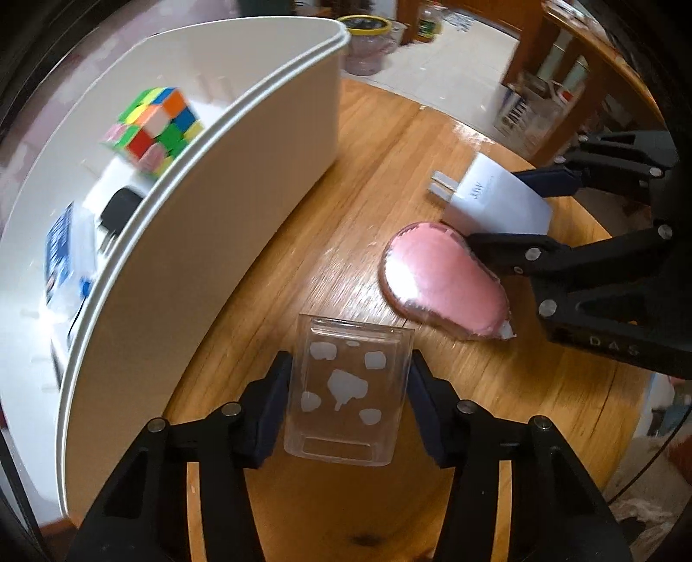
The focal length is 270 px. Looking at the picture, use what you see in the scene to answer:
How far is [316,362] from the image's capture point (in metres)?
0.117

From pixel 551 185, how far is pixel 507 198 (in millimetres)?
29

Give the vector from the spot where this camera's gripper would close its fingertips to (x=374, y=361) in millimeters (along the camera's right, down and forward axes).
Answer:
(13, -3, -16)

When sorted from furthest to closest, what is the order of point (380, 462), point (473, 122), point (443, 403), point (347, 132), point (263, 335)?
point (473, 122)
point (347, 132)
point (263, 335)
point (380, 462)
point (443, 403)

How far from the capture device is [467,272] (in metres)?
0.121

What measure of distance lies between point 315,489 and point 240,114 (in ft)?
0.565

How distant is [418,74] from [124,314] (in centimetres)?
150.0

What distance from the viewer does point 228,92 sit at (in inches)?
5.58

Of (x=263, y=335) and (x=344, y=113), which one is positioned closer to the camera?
(x=263, y=335)

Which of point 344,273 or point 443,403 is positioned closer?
point 443,403

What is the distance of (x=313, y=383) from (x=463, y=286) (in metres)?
0.084

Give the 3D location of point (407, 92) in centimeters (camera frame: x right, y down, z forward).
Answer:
(27.8, -90.0, 94.9)

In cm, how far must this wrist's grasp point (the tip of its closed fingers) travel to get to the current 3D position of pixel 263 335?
4.5

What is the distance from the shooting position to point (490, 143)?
0.510 ft

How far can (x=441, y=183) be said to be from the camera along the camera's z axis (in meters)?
0.138

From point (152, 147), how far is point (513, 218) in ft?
0.721

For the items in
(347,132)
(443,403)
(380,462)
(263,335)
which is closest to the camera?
(443,403)

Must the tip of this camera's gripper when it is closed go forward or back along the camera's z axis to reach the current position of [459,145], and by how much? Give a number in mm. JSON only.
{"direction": "forward", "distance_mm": 25}

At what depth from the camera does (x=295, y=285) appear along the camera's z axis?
5.49 inches

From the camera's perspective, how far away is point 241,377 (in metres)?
0.130

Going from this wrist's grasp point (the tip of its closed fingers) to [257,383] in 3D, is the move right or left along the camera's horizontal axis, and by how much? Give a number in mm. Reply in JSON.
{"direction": "left", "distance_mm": 33}

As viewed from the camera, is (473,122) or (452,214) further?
(473,122)

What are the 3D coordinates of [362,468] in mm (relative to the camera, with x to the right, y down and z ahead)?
(8, 95, 118)

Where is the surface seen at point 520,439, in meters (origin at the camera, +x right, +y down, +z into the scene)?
(0.055, 0.047, 0.060)

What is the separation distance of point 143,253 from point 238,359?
0.086m

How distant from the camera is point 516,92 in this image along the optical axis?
689 millimetres

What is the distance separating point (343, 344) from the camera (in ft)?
0.385
